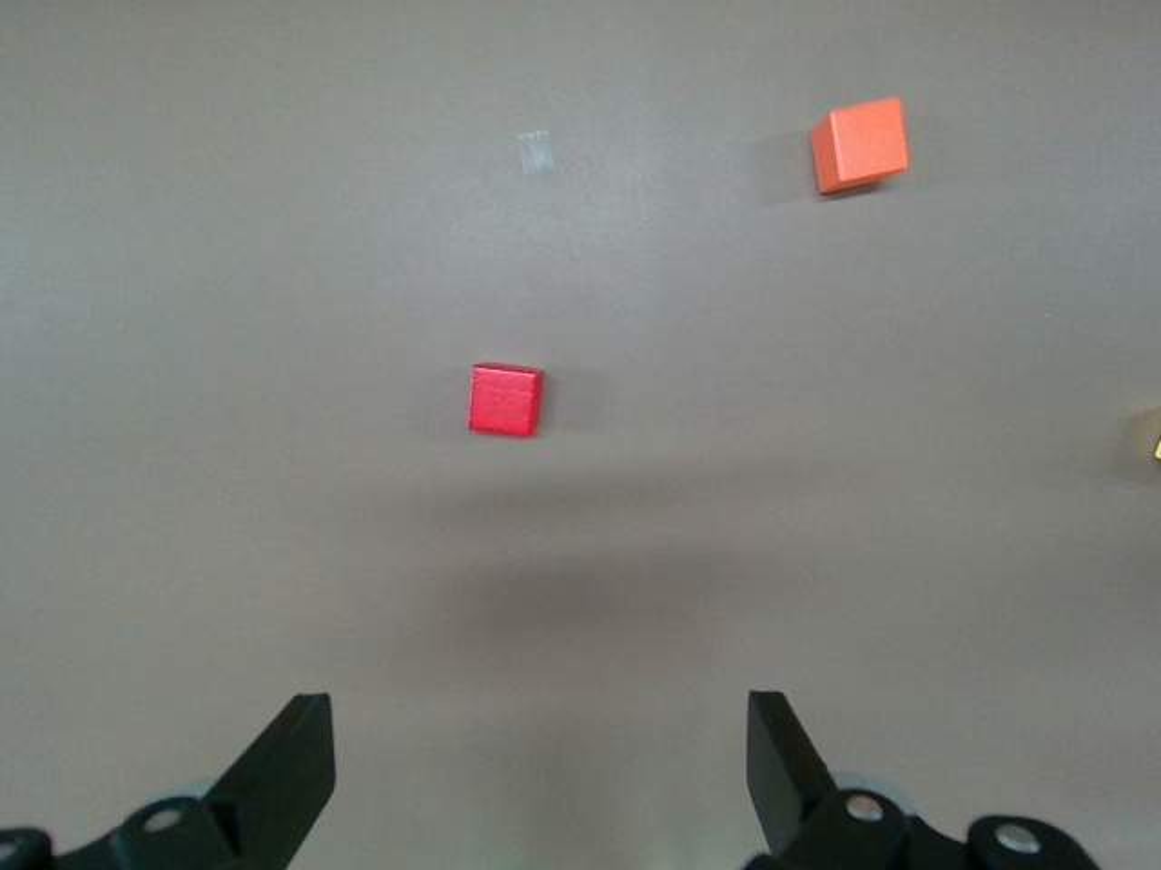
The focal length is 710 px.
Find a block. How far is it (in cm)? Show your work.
Location: (860, 140)
Opposite edges: (813, 155), (903, 135)
Apparent span = √((903 - 813)² + (155 - 135)²) = 92 px
Physical span ≈ 6.2 cm
Distance = focal length × physical span / apparent span = 710 × 6.2 / 92 = 47.8 cm
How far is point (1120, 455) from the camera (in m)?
0.57
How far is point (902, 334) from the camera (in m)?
0.55
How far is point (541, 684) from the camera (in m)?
0.61
